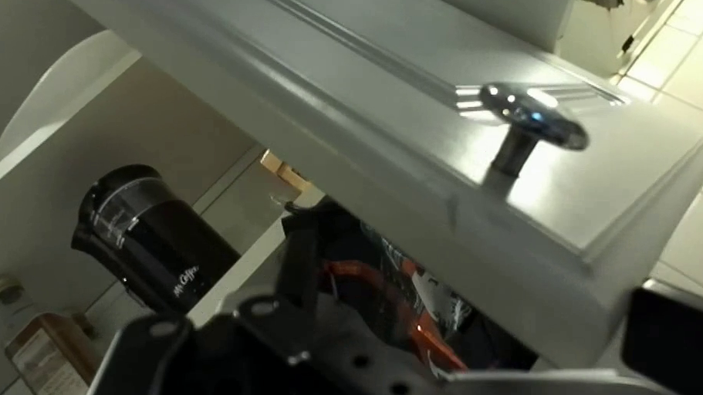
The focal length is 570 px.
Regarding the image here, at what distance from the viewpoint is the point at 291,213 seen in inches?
19.27

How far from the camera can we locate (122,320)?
0.727 metres

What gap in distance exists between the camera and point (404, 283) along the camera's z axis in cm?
42.8

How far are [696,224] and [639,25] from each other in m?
0.289

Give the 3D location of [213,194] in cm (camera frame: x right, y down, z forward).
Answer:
(-19.4, -0.4, 80.4)

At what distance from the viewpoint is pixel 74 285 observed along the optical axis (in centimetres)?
70.5

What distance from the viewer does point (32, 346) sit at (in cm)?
55.9

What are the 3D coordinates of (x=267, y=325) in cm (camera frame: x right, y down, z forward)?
(-1.6, 2.4, 11.0)

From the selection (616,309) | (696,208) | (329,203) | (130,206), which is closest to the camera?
(616,309)

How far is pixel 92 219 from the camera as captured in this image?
57.7 cm

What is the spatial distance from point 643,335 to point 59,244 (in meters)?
0.651

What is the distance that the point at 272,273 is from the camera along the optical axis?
20.24 inches

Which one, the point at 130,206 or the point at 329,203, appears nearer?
the point at 329,203

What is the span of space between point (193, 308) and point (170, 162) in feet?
0.886

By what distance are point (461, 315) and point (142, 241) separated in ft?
1.060

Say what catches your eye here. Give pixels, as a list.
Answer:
- door (347, 100)

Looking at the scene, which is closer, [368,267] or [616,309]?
[616,309]

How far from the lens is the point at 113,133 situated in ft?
2.075
